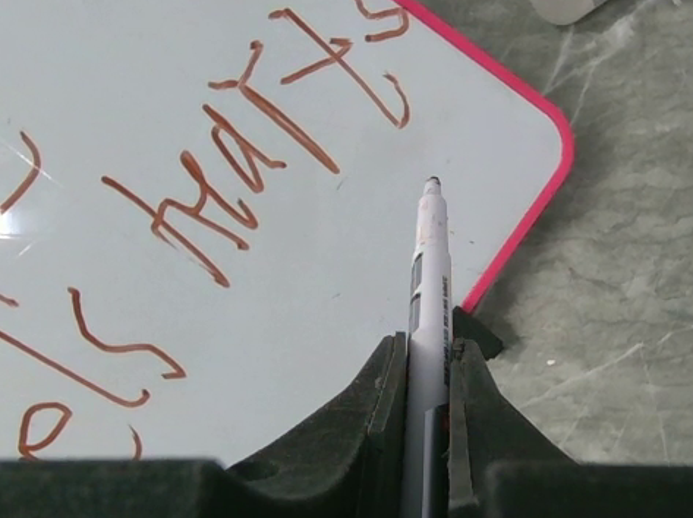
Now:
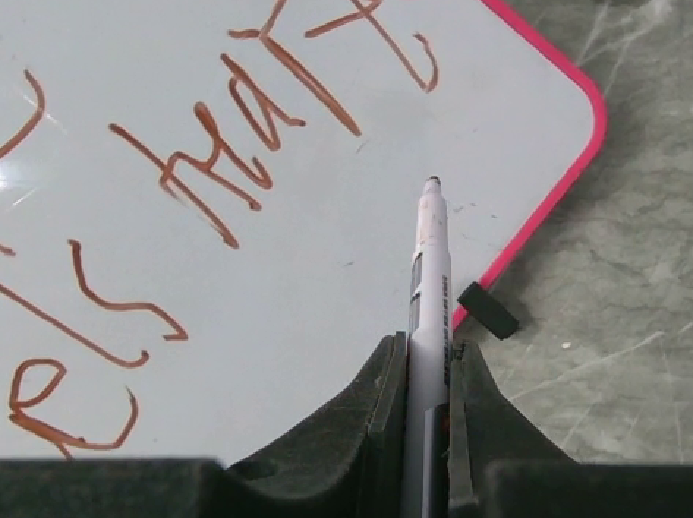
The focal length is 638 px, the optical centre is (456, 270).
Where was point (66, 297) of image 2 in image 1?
[68, 343]
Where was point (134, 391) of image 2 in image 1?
[136, 429]
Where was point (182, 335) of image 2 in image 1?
[180, 373]
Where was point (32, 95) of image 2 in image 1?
[28, 154]
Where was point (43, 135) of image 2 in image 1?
[40, 191]
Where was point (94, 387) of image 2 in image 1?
[98, 427]
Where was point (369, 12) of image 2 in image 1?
[340, 57]
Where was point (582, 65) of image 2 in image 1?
[550, 91]
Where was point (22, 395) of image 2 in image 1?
[31, 439]
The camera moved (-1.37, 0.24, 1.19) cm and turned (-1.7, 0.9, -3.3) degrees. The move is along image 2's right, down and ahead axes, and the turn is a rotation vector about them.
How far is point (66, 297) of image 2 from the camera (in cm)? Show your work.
Match in image 1: (68, 343)
Lens distortion: small
Without the rotation = (68, 343) rotated by (1.7, -0.9, 3.3) degrees = (52, 302)
Parallax in x = 52 - 66 = -14 px
Pixels from centre = 52 - 456 = -404 px
Depth = (focal length · move right - pixels from centre · move ahead) / parallax = (638 · (-1.37) - (-404) · 1.19) / (-14) = (-874.06 - (-480.76)) / (-14) = -393.3 / (-14) = 28.1 cm
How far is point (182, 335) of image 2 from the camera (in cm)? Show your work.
Match in image 1: (180, 373)
Lens distortion: small
Without the rotation = (180, 373) rotated by (1.7, -0.9, 3.3) degrees = (164, 338)
Parallax in x = 164 - 182 = -18 px
Pixels from centre = 164 - 456 = -292 px
Depth = (focal length · move right - pixels from centre · move ahead) / parallax = (638 · (-1.37) - (-292) · 1.19) / (-18) = (-874.06 - (-347.48)) / (-18) = -526.58 / (-18) = 29.3 cm
